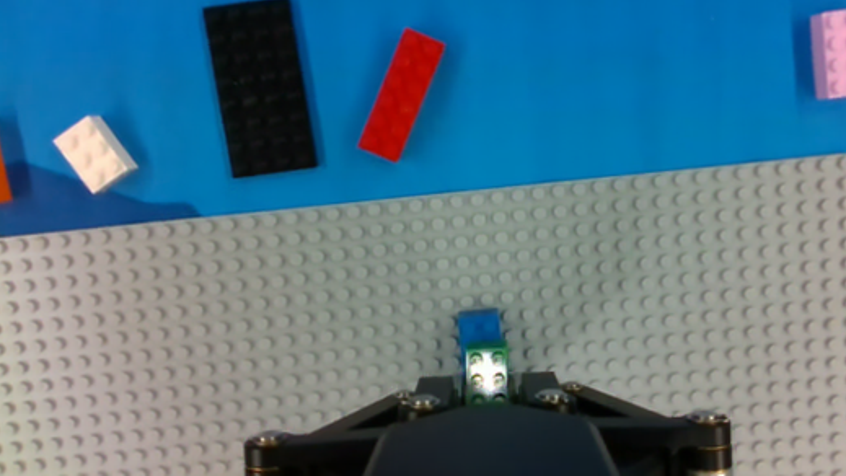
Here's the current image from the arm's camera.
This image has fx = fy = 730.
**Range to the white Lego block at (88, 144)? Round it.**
~27 centimeters

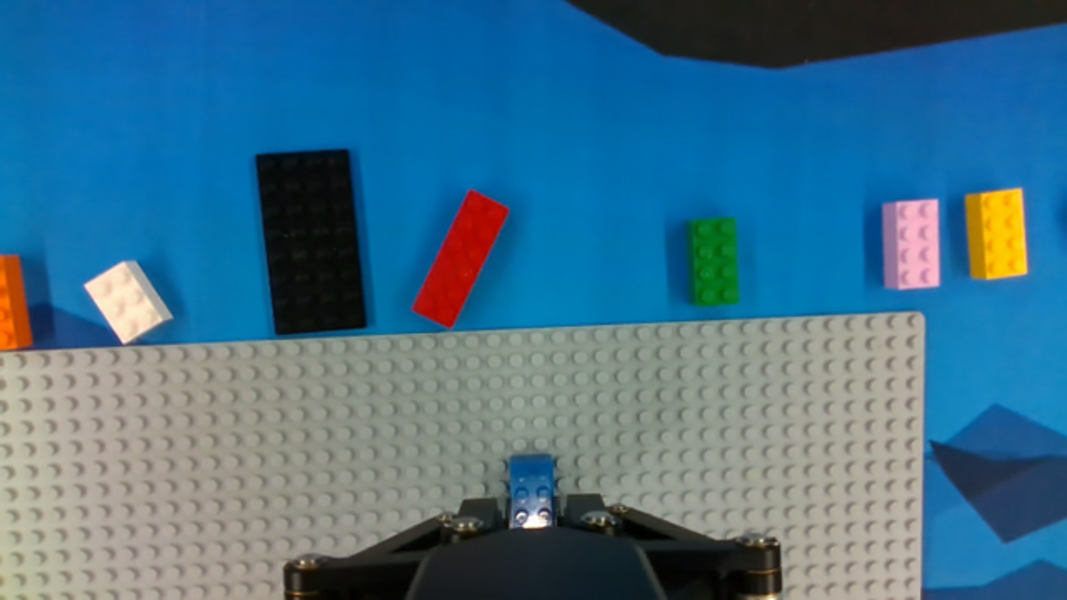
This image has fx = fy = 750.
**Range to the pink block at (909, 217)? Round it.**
~28 centimeters

